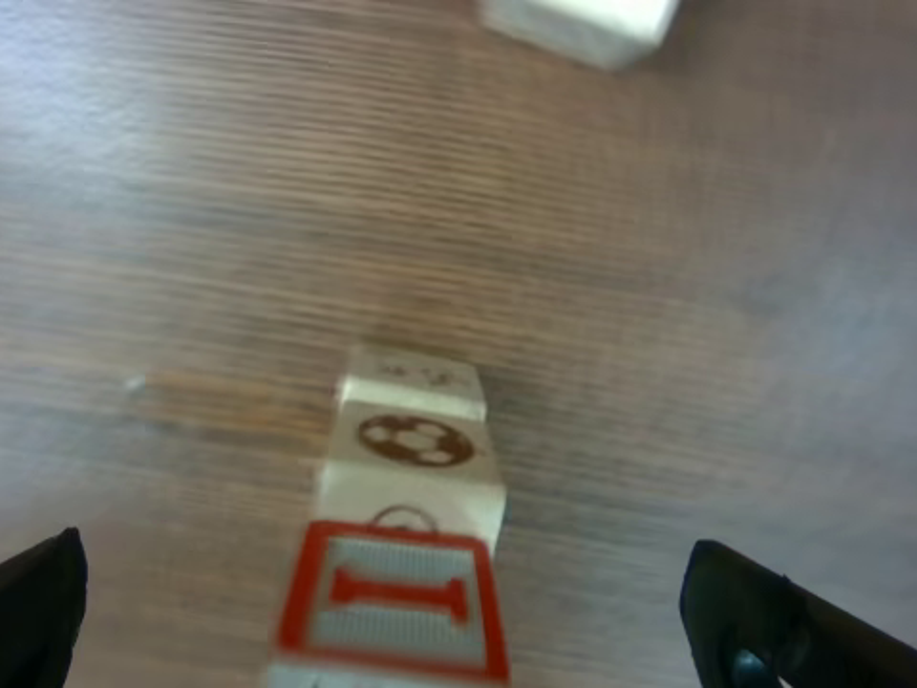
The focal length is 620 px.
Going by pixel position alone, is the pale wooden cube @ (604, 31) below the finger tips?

no

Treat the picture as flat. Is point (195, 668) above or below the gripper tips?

below

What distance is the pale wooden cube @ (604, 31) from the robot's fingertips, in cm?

around 10.1cm

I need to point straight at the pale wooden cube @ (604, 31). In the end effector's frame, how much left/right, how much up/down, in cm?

right: 4.0cm, then up: 7.6cm

